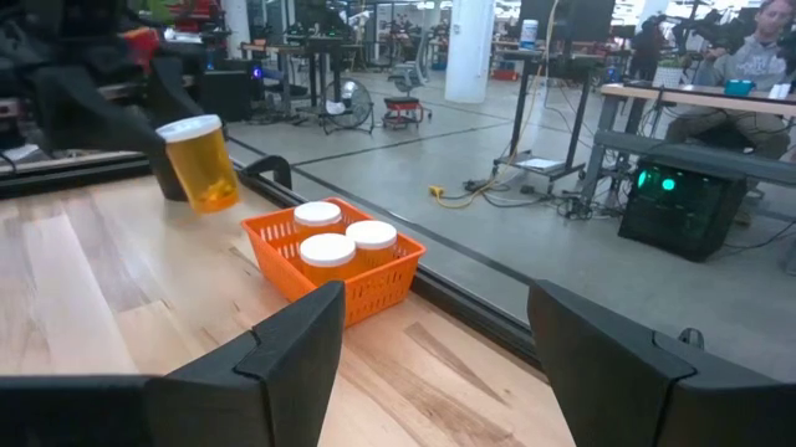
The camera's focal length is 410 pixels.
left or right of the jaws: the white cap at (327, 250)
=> left
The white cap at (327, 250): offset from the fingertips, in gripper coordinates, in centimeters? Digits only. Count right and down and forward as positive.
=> -7, 8, 21
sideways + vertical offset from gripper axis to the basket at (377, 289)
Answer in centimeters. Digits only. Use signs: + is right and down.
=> -3, 11
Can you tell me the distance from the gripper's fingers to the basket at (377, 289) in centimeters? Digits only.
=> 24
